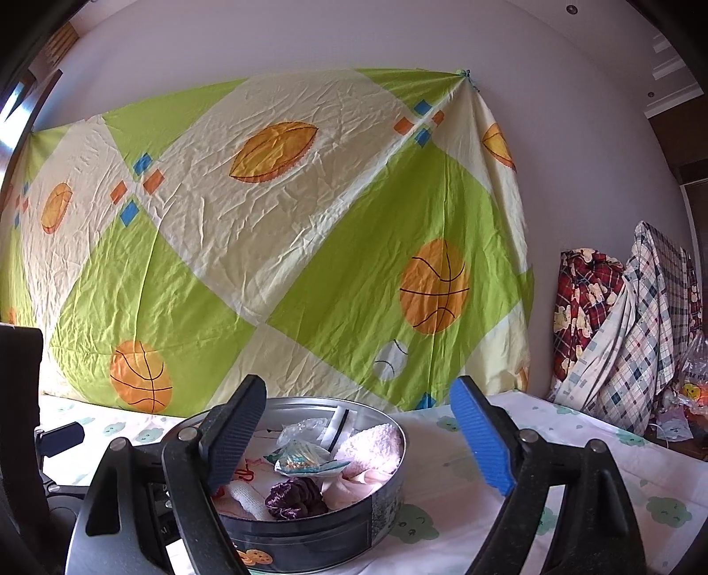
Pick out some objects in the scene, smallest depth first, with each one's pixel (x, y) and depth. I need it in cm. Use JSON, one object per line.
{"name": "purple scrunchie", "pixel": [296, 498], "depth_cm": 17.4}
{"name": "red string", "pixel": [246, 475], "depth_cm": 21.6}
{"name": "clear plastic bag", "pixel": [298, 458], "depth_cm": 22.5}
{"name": "pink fuzzy cloth", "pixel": [379, 448], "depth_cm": 23.6}
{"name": "green patterned sheet", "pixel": [357, 235], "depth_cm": 43.4}
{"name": "red floral cloth", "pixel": [590, 281], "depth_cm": 45.9}

